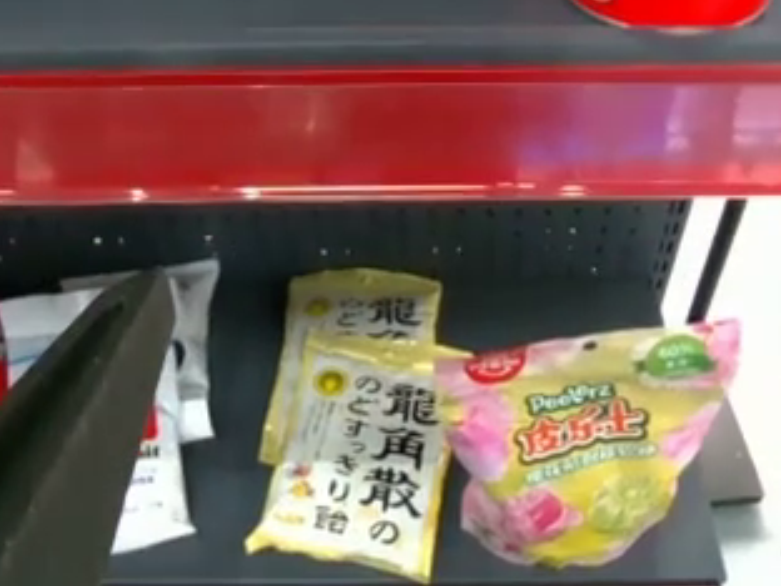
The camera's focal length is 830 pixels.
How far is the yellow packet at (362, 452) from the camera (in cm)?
62.8
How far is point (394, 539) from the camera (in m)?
0.583
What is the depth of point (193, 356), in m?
0.670
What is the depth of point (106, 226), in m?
0.717
